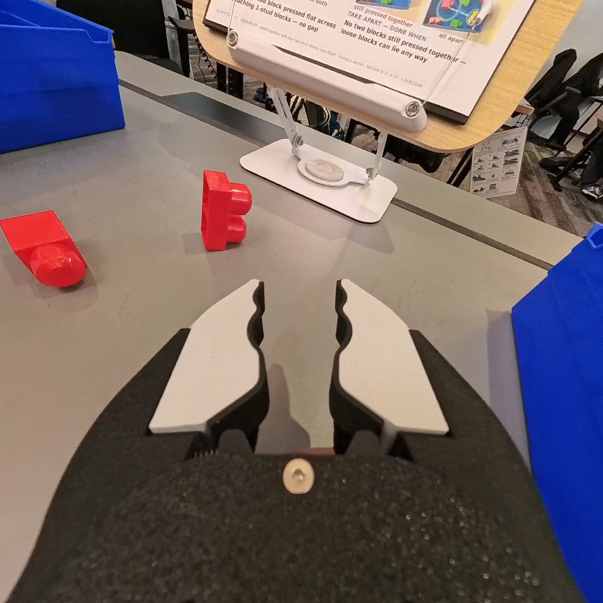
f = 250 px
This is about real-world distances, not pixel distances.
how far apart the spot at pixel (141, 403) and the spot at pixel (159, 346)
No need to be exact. Just about 13 centimetres.
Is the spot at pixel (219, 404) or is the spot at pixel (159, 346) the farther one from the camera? I think the spot at pixel (159, 346).
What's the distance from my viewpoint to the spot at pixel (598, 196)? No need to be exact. Roughly 304 centimetres from the viewpoint.
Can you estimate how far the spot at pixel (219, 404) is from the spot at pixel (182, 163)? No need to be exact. Just about 38 centimetres.
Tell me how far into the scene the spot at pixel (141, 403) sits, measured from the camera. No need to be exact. Approximately 7 centimetres.
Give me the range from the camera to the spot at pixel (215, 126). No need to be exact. About 45 centimetres from the camera.
